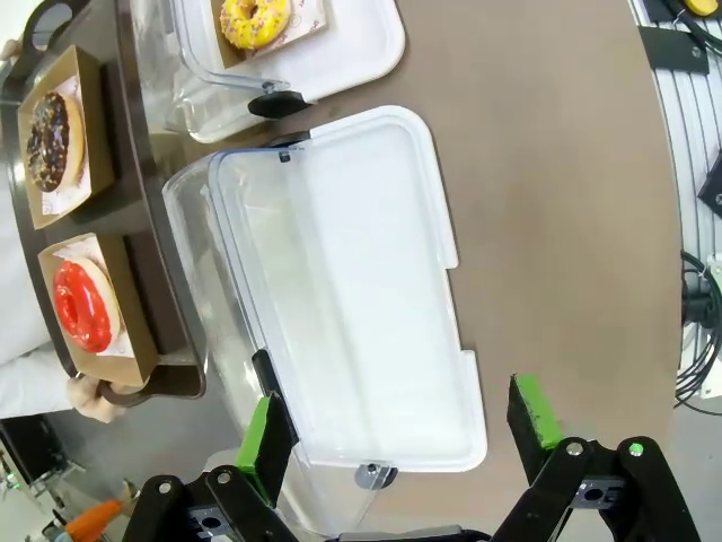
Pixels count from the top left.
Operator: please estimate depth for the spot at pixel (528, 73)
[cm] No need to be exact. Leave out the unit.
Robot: 36
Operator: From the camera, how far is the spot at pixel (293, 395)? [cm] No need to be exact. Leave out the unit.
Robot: 58
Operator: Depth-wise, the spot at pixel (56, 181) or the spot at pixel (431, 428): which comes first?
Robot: spot at pixel (56, 181)
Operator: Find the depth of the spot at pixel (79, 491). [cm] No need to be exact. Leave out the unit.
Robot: 381
